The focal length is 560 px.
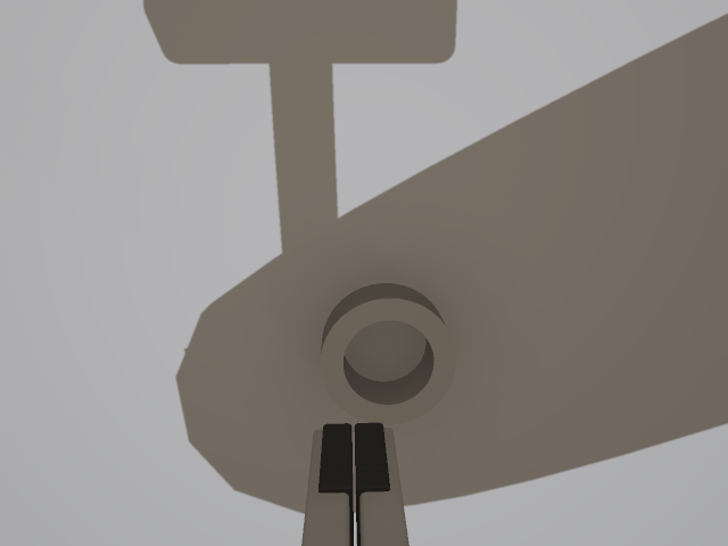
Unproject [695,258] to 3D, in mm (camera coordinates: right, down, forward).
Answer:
(125, -5, 213)

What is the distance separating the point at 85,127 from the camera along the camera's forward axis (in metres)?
0.19

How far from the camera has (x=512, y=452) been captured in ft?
0.76

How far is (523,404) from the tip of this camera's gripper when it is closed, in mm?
95

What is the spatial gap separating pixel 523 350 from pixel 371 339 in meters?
0.06

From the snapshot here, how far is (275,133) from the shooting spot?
0.640 ft

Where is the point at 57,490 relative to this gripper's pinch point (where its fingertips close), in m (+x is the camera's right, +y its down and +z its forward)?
(-0.120, 0.038, 0.069)

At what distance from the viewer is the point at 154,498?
229 millimetres

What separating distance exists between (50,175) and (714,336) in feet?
0.84

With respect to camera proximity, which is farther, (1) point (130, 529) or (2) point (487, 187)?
(1) point (130, 529)

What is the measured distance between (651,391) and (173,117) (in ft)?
0.69

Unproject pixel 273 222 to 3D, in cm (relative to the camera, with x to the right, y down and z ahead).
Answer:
(-3.3, -1.8, 20.3)

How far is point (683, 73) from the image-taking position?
19.6 cm

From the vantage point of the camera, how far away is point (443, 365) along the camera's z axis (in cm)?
19.9

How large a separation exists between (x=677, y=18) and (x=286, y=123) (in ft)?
0.45

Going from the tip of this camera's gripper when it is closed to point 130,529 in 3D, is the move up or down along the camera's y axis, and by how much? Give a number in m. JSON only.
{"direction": "down", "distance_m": 0.056}

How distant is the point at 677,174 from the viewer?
20.4 cm

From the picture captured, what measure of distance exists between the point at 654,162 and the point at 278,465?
0.18 m

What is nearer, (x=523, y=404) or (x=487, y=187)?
(x=487, y=187)

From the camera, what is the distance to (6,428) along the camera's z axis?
219 mm

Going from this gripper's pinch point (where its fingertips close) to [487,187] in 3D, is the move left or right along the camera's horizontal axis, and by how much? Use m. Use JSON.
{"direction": "right", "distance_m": 0.047}

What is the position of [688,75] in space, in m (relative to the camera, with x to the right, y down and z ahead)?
(0.113, -0.069, 0.196)

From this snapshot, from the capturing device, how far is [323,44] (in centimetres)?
18.8

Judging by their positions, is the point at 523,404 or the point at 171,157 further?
the point at 523,404

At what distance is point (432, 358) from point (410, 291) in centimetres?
2.5
